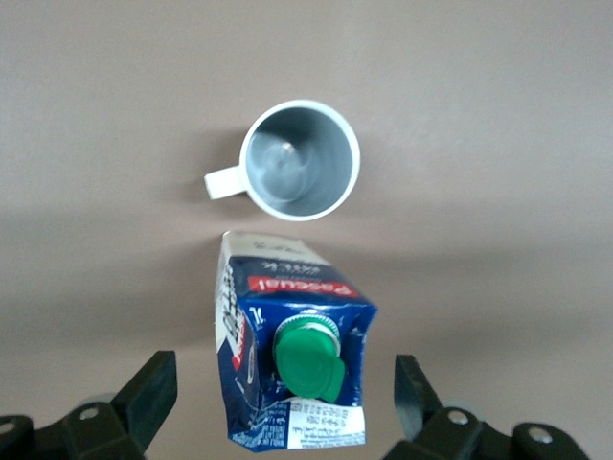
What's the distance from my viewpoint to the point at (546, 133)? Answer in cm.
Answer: Approx. 40.0 centimetres.
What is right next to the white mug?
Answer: A blue carton
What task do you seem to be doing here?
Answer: Picking up a carton, perhaps to pour
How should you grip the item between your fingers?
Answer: Close gently on its sides so that it isn't crushed and nothing spills out.
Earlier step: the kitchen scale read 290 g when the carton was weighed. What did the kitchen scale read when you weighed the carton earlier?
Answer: The scale read 290 g.
